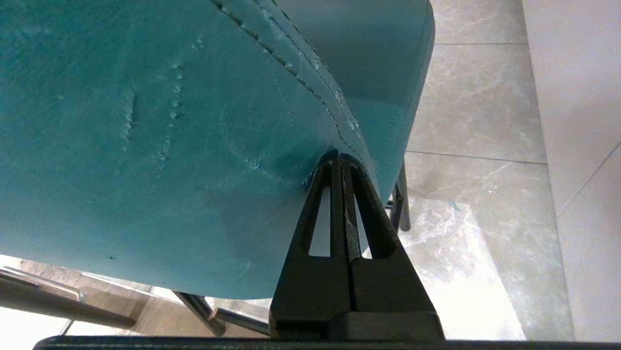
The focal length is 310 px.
- lens-to-spot at pixel (448, 302) distance: 68.8 centimetres
- estimated 3D distance, the spot at pixel (531, 141) to the spot at pixel (522, 201): 21.5 centimetres
- farther one between the spot at pixel (545, 219) and the spot at pixel (531, 141): the spot at pixel (531, 141)
- true distance the spot at pixel (545, 219) to the spot at pixel (416, 164): 34.3 centimetres
- camera-to-spot at pixel (522, 201) distance: 79.5 centimetres
- estimated 3D distance, the spot at pixel (448, 302) to the spot at pixel (429, 184): 32.0 centimetres
